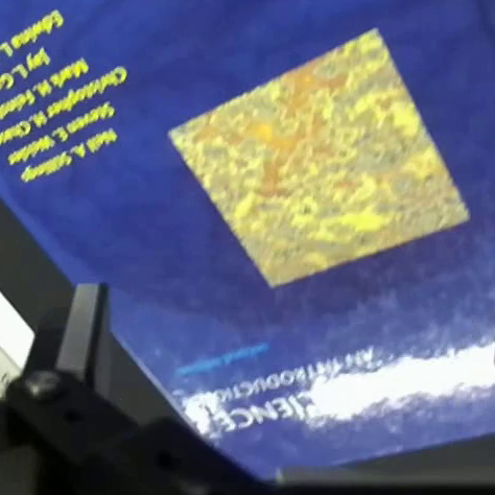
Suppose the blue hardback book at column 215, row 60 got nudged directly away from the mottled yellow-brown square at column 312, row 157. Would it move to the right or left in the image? left
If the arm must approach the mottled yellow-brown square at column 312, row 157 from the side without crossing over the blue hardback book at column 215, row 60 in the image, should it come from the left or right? right
